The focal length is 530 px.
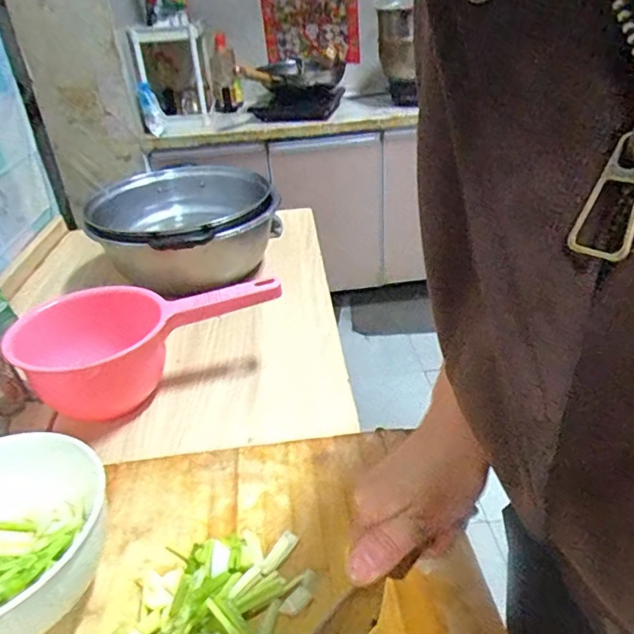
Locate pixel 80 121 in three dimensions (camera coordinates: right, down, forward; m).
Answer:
(-0.713, -0.589, 1.587)

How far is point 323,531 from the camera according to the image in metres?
0.405

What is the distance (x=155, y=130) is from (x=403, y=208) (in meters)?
0.880

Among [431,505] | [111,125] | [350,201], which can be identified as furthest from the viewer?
[350,201]

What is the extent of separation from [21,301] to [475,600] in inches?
27.95

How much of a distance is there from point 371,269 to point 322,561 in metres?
1.604

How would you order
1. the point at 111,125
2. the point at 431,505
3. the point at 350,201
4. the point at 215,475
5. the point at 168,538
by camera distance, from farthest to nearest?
the point at 350,201, the point at 111,125, the point at 215,475, the point at 168,538, the point at 431,505

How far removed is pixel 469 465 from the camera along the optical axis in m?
0.291

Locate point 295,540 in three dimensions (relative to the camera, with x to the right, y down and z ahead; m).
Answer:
(-0.016, 0.166, 0.390)

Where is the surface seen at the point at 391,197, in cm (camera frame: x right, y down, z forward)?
(26.3, -42.5, 186.3)

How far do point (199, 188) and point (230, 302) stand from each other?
40.8cm

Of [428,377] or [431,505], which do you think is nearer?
[431,505]

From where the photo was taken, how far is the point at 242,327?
681 millimetres

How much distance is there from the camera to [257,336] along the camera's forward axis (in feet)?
2.203

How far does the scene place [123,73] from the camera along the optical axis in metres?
1.641

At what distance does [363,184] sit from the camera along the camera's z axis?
179.4 cm

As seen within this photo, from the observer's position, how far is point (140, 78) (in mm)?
1715

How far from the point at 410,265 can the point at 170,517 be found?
5.530 feet

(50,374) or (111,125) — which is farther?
(111,125)

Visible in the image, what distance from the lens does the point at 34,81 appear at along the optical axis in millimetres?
1473

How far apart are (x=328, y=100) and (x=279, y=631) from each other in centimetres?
177.3

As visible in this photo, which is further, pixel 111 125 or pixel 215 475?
pixel 111 125

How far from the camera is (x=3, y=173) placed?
830 millimetres
